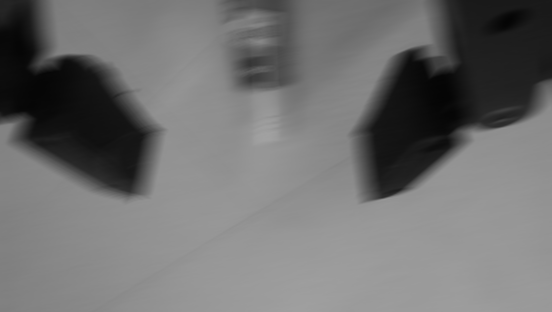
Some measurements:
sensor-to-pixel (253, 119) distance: 12.7 cm
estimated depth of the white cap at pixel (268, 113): 12.5 cm
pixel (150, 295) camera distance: 23.3 cm
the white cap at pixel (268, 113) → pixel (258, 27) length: 3.5 cm
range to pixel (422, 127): 7.0 cm
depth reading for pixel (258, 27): 10.8 cm
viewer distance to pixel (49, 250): 21.1 cm
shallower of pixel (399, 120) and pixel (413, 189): pixel (399, 120)
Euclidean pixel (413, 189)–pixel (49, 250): 25.8 cm
